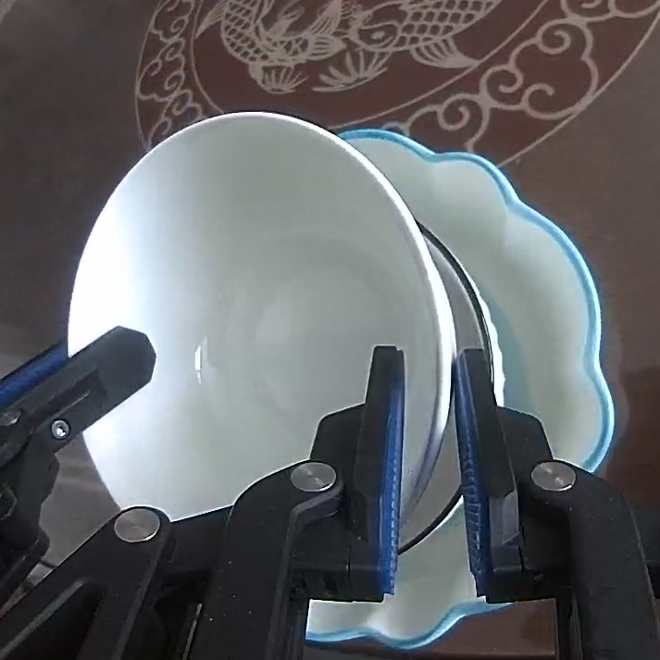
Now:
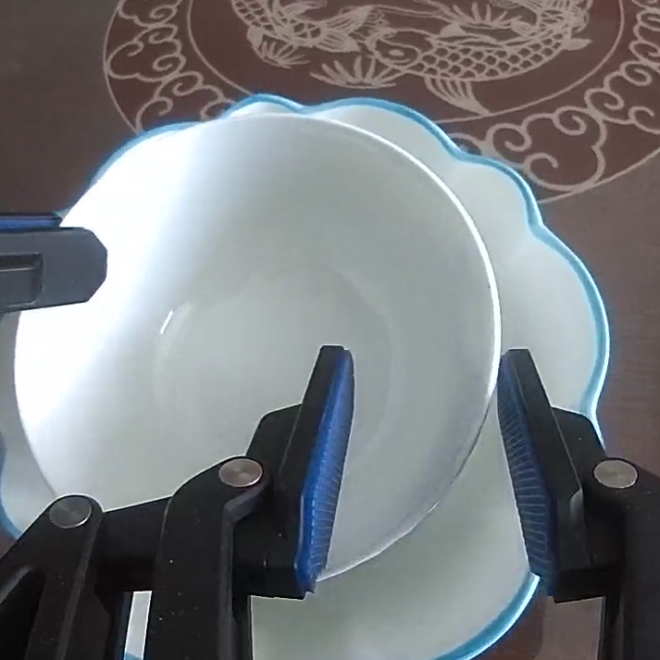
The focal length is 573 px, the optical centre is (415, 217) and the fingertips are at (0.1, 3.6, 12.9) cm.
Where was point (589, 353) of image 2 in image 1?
[581, 315]
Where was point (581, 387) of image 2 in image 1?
[581, 346]
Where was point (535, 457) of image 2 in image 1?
[475, 465]
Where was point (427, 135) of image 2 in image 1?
[394, 147]
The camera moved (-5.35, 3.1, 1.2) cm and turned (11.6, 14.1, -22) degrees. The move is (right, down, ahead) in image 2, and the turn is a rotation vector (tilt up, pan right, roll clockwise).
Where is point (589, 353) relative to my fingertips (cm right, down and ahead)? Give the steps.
Same point in image 1: (581, 315)
Lens distortion: small
With the camera's turn undone = (581, 315) rotated by (-11.6, -14.1, 22) degrees = (372, 464)
Disparity in x = 372 - 589 = -217 px
Pixels from centre = 372 - 415 = -43 px
Depth = (focal length × move right - pixels from centre × move ahead) / disparity = (573 × (-5.35) - (-43) × 1.2) / (-217) = (-3065.55 - (-51.6)) / (-217) = -3013.95 / (-217) = 13.9 cm
Right of the camera ≈ 4.4 cm
Down from the camera ≈ 3.5 cm
From the fingertips = (right, down, depth) - fingertips = (4.4, 3.5, 13.9) - (0.1, 3.6, 12.9) = (4.3, -0.1, 1.0) cm
Is that point where the fingertips would close? maybe
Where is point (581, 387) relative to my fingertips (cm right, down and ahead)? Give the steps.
Same point in image 1: (581, 346)
Lens distortion: large, but it mostly cancels out here
With the camera's turn undone = (581, 346) rotated by (-11.6, -14.1, 22) degrees = (360, 497)
Disparity in x = 360 - 581 = -221 px
Pixels from centre = 360 - 415 = -55 px
Depth = (focal length × move right - pixels from centre × move ahead) / disparity = (573 × (-5.35) - (-55) × 1.2) / (-221) = (-3065.55 - (-66)) / (-221) = -2999.55 / (-221) = 13.6 cm
Right of the camera ≈ 4.2 cm
Down from the camera ≈ 4.3 cm
From the fingertips = (right, down, depth) - fingertips = (4.2, 4.3, 13.6) - (0.1, 3.6, 12.9) = (4.1, 0.7, 0.7) cm
Is that point where the fingertips would close? maybe
